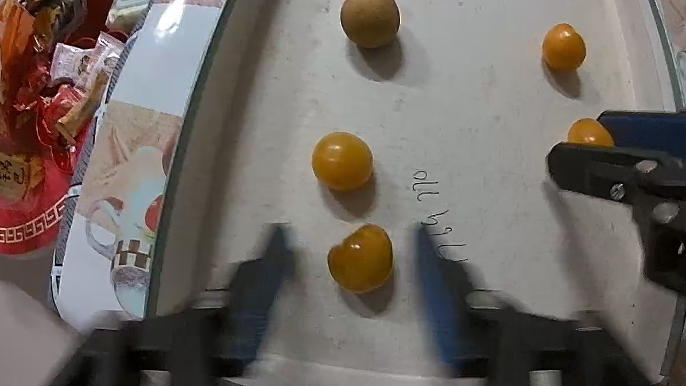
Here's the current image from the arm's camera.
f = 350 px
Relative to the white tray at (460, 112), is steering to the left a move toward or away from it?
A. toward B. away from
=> B.
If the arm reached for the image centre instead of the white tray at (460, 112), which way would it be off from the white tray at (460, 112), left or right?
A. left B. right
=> A.
